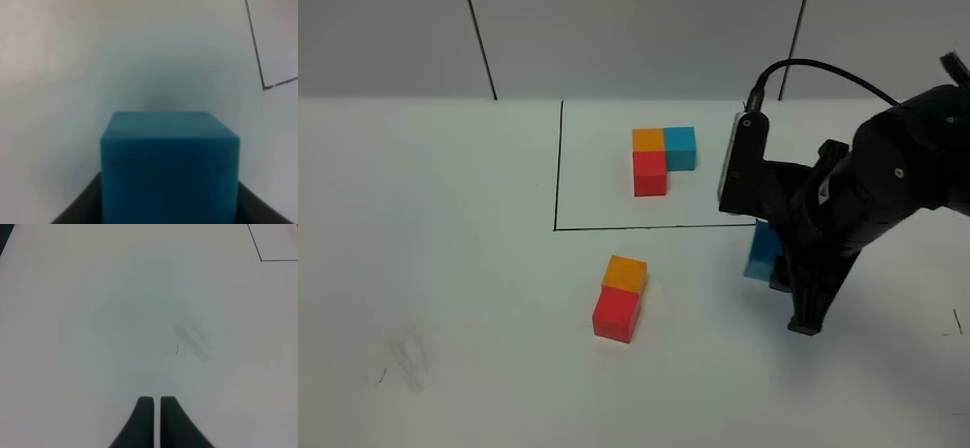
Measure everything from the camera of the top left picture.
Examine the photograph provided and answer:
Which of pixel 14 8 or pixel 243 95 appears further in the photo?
pixel 243 95

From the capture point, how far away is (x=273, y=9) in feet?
0.84

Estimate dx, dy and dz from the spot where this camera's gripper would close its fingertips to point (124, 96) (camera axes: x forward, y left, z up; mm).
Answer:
(112, 24, 45)

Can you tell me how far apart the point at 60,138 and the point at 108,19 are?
10.3 cm

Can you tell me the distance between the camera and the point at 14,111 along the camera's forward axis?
8.51 inches

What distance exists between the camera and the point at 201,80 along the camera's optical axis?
0.24 m

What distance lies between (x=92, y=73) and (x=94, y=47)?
0.80 inches

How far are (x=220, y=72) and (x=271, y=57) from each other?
0.168 feet

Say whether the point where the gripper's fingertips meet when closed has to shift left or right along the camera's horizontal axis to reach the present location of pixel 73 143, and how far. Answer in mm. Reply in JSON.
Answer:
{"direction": "left", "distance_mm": 65}

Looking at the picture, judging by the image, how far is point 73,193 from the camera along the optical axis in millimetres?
233

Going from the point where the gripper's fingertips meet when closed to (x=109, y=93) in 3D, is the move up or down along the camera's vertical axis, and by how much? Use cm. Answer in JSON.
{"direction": "up", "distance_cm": 4.7}

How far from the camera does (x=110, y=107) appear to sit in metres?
0.23

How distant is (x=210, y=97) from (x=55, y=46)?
5.34 inches

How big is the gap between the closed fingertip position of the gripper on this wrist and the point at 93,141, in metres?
0.12

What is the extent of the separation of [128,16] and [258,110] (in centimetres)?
14.4

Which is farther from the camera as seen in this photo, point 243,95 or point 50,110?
point 243,95

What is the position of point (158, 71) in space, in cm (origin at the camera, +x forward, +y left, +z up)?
(23.8, -0.9, 3.6)

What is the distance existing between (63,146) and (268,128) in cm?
18.6

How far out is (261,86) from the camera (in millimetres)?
260

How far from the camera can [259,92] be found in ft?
0.85

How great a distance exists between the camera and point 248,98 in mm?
257

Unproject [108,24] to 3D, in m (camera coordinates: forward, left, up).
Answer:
(0.228, 0.032, 0.073)

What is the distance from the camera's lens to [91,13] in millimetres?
225

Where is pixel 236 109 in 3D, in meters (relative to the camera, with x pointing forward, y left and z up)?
(0.255, -0.080, 0.005)

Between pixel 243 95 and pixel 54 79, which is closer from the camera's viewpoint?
pixel 54 79
